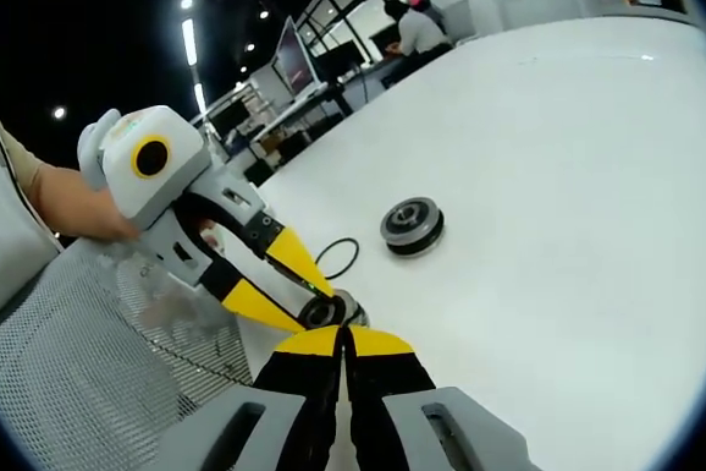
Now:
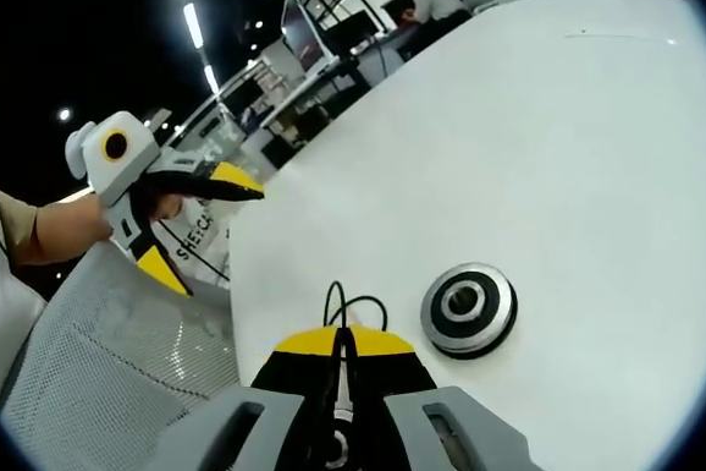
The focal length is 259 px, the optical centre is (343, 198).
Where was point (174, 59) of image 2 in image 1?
[166, 74]
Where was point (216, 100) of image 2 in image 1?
[202, 120]
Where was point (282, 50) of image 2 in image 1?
[271, 75]
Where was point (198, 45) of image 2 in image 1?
[191, 63]
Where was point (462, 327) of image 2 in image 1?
[408, 228]
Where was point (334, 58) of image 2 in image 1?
[322, 83]
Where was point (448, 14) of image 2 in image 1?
[431, 47]
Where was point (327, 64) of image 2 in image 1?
[317, 88]
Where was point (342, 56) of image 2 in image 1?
[330, 83]
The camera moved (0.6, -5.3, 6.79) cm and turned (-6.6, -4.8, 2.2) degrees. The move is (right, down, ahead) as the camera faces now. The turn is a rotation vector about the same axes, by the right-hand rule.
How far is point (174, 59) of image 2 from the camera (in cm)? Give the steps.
In image 1: (166, 74)
Lens distortion: too large to triangulate
Estimated depth: about 257.5 cm
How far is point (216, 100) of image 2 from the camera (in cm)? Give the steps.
In image 1: (202, 120)
Lens distortion: too large to triangulate
Estimated depth: about 399.3 cm
